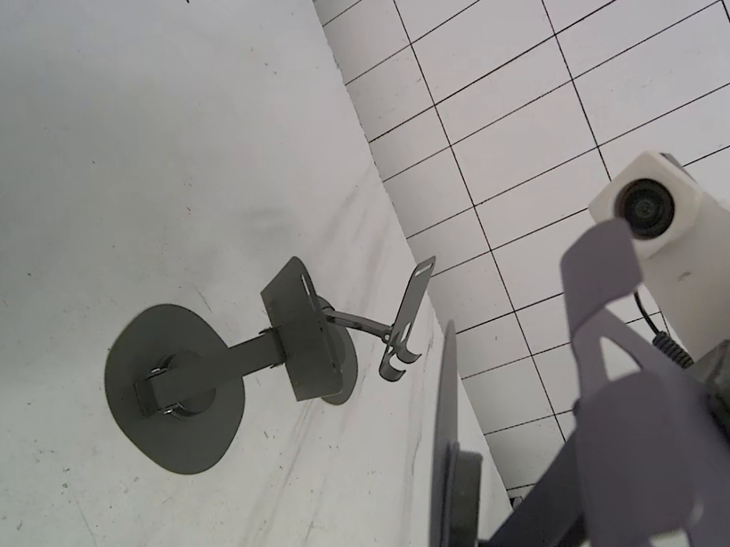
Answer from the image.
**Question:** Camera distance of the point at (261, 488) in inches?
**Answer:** Around 11.9 inches.

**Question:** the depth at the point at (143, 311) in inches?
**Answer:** Around 10.9 inches.

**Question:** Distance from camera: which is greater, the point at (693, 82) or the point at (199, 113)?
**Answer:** The point at (693, 82).

